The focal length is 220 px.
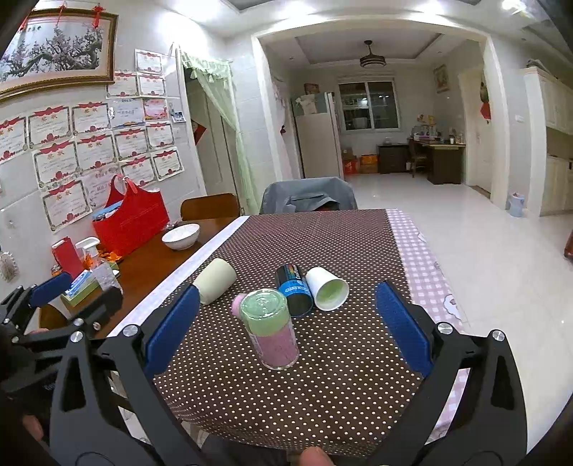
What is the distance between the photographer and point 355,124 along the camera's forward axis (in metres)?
4.446

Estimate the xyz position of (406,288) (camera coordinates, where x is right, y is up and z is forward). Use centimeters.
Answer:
(25.1, -14.2, 40.4)

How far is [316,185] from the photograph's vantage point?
1.151 m

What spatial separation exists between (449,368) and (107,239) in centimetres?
113.9

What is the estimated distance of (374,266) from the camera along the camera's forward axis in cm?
51.0

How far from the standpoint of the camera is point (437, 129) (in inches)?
145.83

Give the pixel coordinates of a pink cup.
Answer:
(237, 304)

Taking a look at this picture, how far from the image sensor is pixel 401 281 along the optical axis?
433 mm

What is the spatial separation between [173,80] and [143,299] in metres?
1.634

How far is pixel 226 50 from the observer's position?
2033 millimetres

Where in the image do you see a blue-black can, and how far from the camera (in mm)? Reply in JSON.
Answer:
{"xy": [293, 290], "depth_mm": 395}

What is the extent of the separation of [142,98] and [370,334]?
5.433 feet

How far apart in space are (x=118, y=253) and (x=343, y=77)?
5042 millimetres

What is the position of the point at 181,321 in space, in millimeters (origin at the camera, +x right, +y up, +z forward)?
(-51, -48, 89)

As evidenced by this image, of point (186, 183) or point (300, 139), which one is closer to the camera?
point (186, 183)

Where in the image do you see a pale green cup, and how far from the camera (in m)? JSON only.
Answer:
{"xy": [215, 281], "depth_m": 0.473}

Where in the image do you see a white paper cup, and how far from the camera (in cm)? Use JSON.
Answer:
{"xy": [328, 291], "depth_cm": 41.9}

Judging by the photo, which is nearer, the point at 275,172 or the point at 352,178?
the point at 275,172

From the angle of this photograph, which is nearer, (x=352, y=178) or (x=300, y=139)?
(x=300, y=139)

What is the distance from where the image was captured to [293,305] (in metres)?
0.399

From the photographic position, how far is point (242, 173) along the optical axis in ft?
8.240
